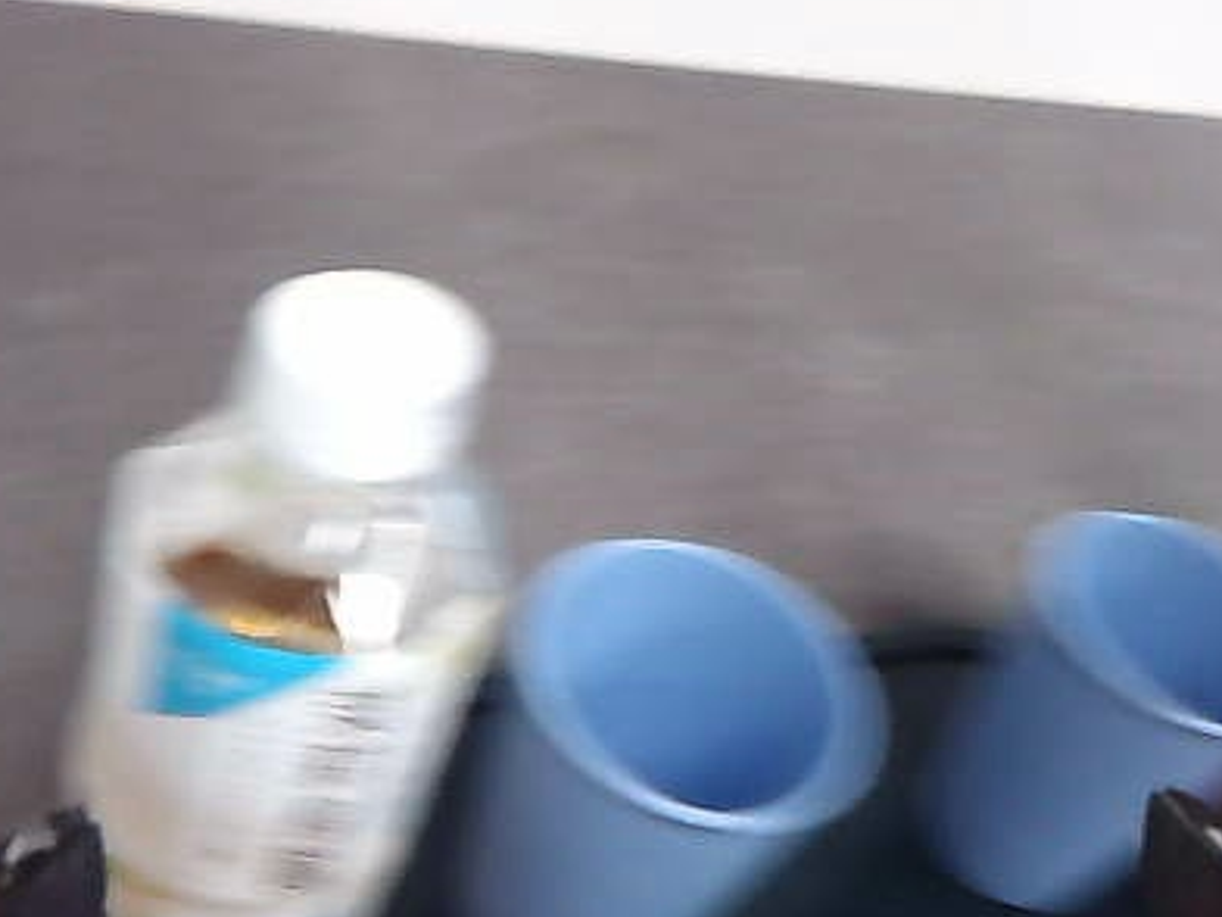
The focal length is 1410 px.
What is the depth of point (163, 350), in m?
0.521
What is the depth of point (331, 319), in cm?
19.8
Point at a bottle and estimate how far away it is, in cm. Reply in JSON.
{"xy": [303, 578], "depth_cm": 20.0}
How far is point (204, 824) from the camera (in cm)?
22.0
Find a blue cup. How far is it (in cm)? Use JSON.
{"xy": [690, 718], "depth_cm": 37.3}
